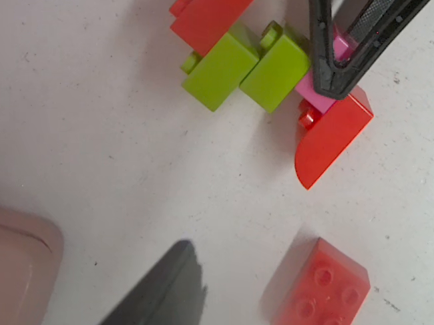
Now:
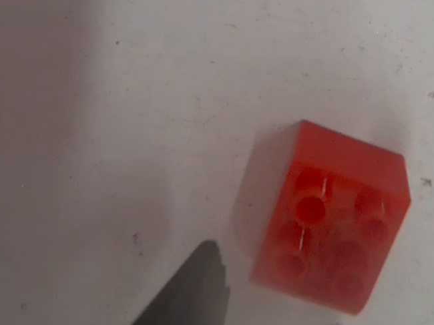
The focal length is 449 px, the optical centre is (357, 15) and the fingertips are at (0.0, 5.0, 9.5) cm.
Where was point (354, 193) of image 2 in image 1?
[341, 277]
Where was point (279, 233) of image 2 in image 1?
[293, 300]
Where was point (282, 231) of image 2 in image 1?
[295, 298]
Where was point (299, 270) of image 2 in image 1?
out of view
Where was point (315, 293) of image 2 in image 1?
out of view
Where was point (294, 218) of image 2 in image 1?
[306, 288]
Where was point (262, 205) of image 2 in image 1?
[281, 287]
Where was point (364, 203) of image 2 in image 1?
[346, 283]
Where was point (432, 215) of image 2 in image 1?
[376, 312]
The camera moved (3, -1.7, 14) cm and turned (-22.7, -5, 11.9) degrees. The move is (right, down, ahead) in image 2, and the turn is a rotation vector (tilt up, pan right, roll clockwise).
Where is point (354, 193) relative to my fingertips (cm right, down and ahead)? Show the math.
In image 1: (341, 277)
Lens distortion: small, but non-square pixels can throw off triangulation
Estimated depth ~ 11.1 cm
Right of the camera ~ -0.1 cm
Down from the camera ~ 4.1 cm
Offset = (right, down, depth) - fingertips = (-0.1, 4.1, 11.1) - (0.0, 5.0, 9.5) = (-0.1, -0.9, 1.6) cm
Between the fingers? no
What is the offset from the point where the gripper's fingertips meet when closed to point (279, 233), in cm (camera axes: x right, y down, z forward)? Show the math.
In image 1: (293, 300)
Lens distortion: small, but non-square pixels can throw off triangulation
Estimated depth ~ 11.4 cm
Right of the camera ~ -2.0 cm
Down from the camera ~ 5.2 cm
Offset = (right, down, depth) - fingertips = (-2.0, 5.2, 11.4) - (0.0, 5.0, 9.5) = (-2.0, 0.2, 1.9) cm
Between the fingers? no
